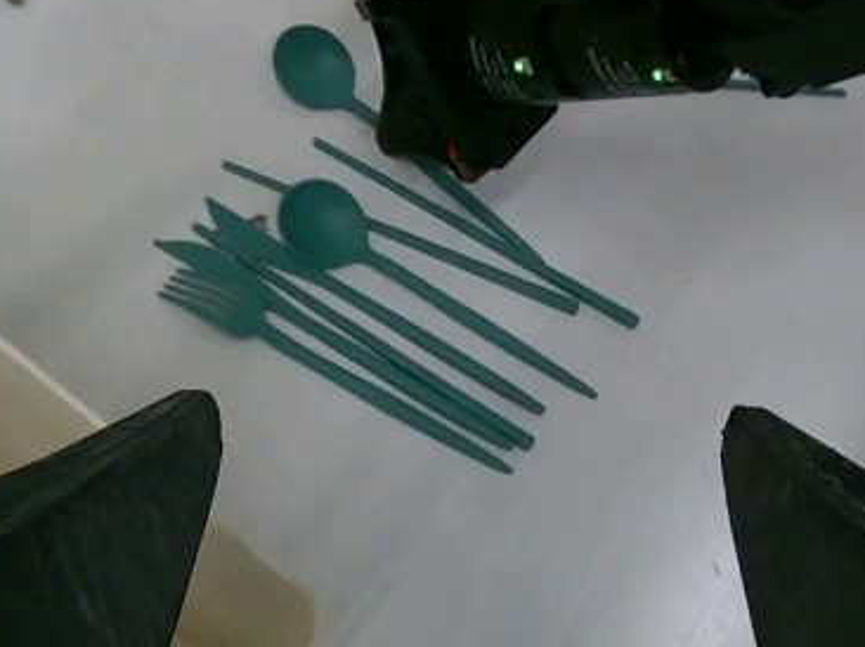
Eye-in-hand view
With respect to the gripper tips, the lateral displacement of the spoon at pixel (322, 223) is 8.1cm left.
The handle at pixel (480, 324) has a depth from the camera of 45.0cm.
The approach depth from the fingertips to the spoon at pixel (322, 223) is about 23.0cm.
